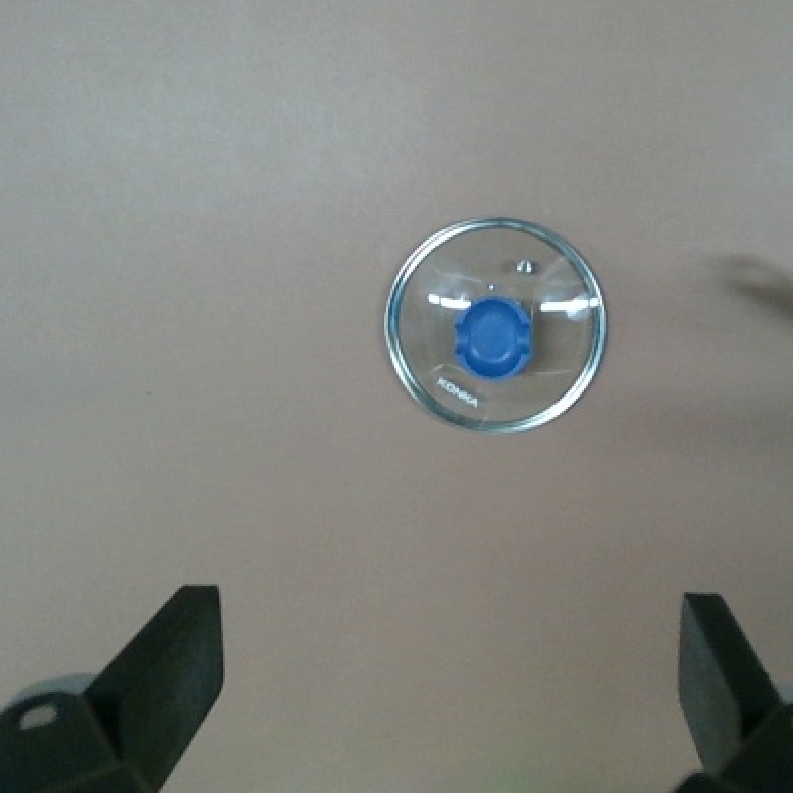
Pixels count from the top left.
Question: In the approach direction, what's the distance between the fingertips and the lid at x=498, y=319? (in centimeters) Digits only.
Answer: 40.8

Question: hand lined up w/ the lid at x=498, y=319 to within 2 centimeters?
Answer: no

